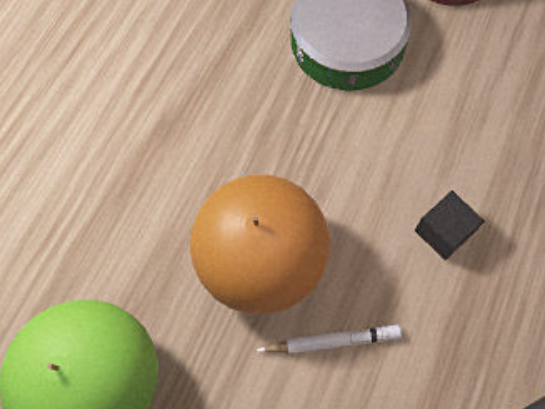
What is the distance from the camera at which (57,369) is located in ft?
1.041

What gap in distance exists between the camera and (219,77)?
0.460 m

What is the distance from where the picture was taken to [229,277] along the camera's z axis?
0.342 m

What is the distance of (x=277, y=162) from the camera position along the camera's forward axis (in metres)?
0.435

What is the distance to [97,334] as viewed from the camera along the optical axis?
32.9cm

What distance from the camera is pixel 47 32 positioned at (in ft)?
1.571

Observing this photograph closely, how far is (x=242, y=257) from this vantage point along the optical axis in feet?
1.106
